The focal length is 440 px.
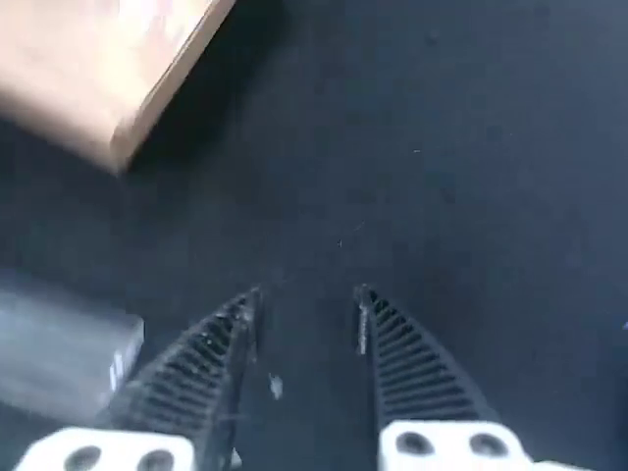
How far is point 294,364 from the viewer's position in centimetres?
22.8

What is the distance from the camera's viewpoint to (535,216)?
0.286m

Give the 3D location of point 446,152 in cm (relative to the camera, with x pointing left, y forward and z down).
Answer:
(-8.3, 26.7, -4.7)

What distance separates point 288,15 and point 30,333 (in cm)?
19.9

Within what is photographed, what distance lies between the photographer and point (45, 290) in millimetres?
194

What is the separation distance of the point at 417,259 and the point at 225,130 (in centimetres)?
12.8

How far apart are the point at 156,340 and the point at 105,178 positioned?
0.078 m

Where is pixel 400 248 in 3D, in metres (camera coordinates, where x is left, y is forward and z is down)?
(-0.053, 0.253, 0.010)

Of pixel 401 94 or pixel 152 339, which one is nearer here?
pixel 152 339

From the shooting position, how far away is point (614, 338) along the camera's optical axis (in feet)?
0.994

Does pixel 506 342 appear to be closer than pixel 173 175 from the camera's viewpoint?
No

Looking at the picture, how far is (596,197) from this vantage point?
0.305 m

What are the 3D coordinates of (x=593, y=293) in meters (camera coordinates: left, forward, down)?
(-0.190, 0.298, 0.042)

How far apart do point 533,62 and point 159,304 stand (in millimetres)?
277

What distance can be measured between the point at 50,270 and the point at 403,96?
8.01 inches

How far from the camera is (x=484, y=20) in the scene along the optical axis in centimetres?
28.5

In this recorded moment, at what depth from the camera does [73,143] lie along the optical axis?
19.9 centimetres

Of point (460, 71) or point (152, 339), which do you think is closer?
point (152, 339)

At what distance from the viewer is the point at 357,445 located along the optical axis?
238 millimetres

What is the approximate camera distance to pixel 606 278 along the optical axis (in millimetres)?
303

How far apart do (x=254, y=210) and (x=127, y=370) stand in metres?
0.095
